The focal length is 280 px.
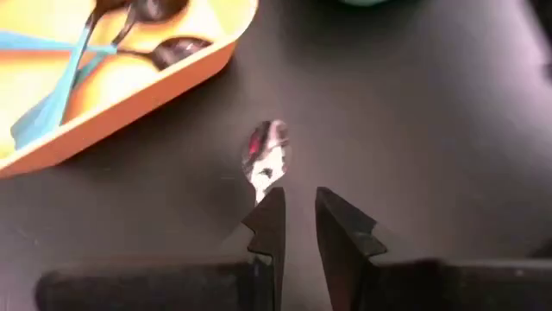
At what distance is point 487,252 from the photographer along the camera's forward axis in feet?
0.863

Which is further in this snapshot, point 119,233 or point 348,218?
point 119,233

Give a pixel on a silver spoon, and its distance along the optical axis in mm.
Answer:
(268,151), 220 mm

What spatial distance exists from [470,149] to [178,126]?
0.883 feet

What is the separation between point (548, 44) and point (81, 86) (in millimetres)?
440

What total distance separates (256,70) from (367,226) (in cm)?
19.2

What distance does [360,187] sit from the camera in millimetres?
246

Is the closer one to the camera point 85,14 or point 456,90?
point 85,14

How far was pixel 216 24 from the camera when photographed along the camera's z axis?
22.6cm

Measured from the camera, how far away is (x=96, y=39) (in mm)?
211

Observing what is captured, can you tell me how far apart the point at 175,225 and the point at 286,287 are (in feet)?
0.342

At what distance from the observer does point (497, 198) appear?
0.880ft

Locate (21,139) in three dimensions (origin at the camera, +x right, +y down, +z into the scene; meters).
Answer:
(-0.176, -0.011, 0.192)

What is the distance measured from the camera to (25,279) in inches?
7.91

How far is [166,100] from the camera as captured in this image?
20.2 cm

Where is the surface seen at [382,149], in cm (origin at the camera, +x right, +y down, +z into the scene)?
(9.7, -0.5, 25.2)

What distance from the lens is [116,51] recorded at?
0.683 ft

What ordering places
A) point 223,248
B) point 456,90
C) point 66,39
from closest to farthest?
point 223,248 → point 66,39 → point 456,90
